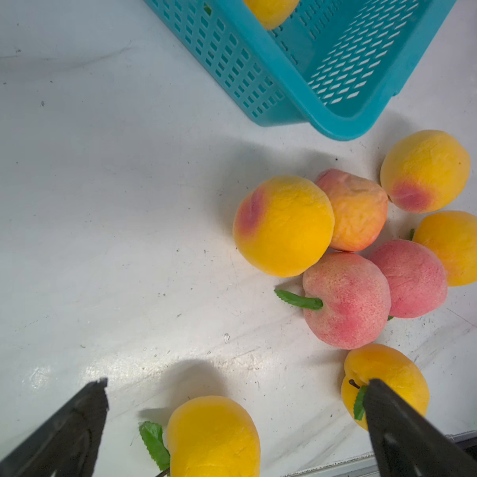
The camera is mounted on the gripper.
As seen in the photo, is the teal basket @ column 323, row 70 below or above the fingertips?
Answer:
The teal basket @ column 323, row 70 appears above the fingertips in the photo.
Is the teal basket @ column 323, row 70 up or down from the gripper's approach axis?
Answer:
In the gripper frame, the vertical direction toward the teal basket @ column 323, row 70 is up.
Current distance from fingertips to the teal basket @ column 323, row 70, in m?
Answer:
The fingertips are 0.264 m from the teal basket @ column 323, row 70.
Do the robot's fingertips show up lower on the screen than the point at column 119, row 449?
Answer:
No.
